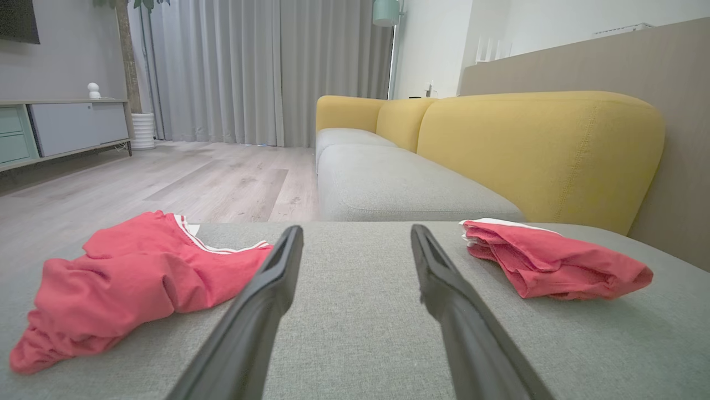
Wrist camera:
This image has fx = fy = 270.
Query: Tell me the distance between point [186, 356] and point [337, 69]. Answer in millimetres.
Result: 3752
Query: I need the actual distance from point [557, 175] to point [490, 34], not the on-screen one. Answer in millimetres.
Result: 1512
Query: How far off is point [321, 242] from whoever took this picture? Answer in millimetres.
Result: 400
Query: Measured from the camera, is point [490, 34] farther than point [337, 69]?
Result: no
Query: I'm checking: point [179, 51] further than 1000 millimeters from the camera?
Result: yes
